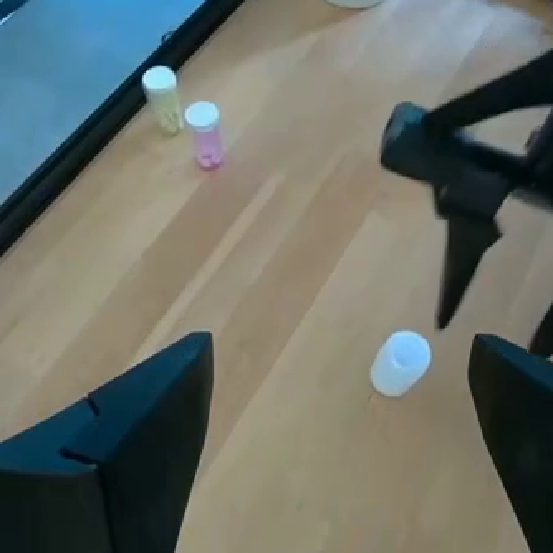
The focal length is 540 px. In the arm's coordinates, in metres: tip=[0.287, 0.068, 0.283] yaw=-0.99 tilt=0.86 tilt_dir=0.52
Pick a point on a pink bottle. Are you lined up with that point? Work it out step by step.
Pink bottle: pixel (201, 134)
Where the gripper would land, going straight down: (282, 510)
Error right in the picture ≈ -0.073 m
Error up in the picture ≈ 0.279 m
Picture right, in the arm's axes = (cos(yaw), sin(yaw)) = (cos(-0.99), sin(-0.99)) = (0.549, -0.836)
Picture up, in the arm's axes = (-sin(yaw), cos(yaw)) = (0.836, 0.549)
Move = error right * picture right + error up * picture up = -0.073 * (0.549, -0.836) + 0.279 * (0.836, 0.549) = (0.193, 0.214) m
Target = tip + move = (0.287, 0.068) + (0.193, 0.214) = (0.480, 0.282) m
Distance to move = sqrt(0.193^2 + 0.214^2) = 0.288 m
Lined up (within 0.02 m)? 0.288 >= 0.02, so no
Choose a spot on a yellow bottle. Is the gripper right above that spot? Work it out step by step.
Yellow bottle: pixel (161, 96)
Where the gripper would land, going straight down: (282, 510)
Error right in the picture ≈ -0.109 m
Error up in the picture ≈ 0.318 m
Picture right, in the arm's axes = (cos(yaw), sin(yaw)) = (cos(-0.99), sin(-0.99)) = (0.549, -0.836)
Picture up, in the arm's axes = (-sin(yaw), cos(yaw)) = (0.836, 0.549)
Move = error right * picture right + error up * picture up = -0.109 * (0.549, -0.836) + 0.318 * (0.836, 0.549) = (0.206, 0.266) m
Target = tip + move = (0.287, 0.068) + (0.206, 0.266) = (0.493, 0.334) m
Distance to move = sqrt(0.206^2 + 0.266^2) = 0.336 m
Lined up (within 0.02 m)? 0.336 >= 0.02, so no
